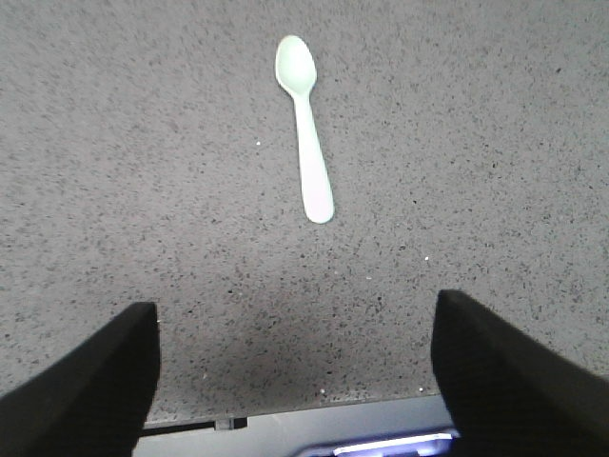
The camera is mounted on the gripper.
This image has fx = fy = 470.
the spot at pixel 459,422 depth value (centimetres) = 10.2
the spot at pixel 95,111 depth (from camera) (centimetres) = 35.4
camera-to-spot at pixel 349,228 distance (centimetres) = 33.8
